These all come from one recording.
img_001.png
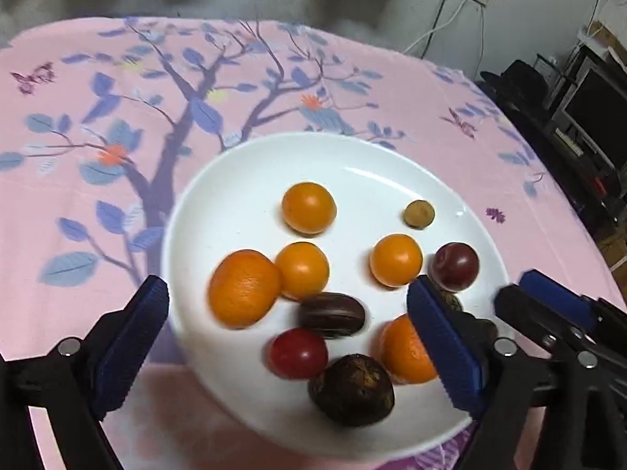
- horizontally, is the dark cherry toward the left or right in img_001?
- Right
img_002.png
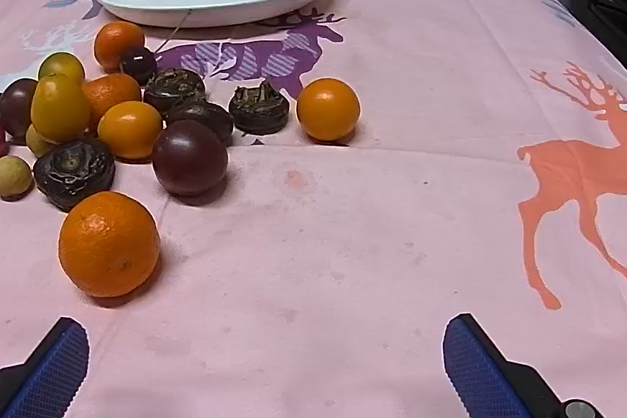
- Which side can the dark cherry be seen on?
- Left
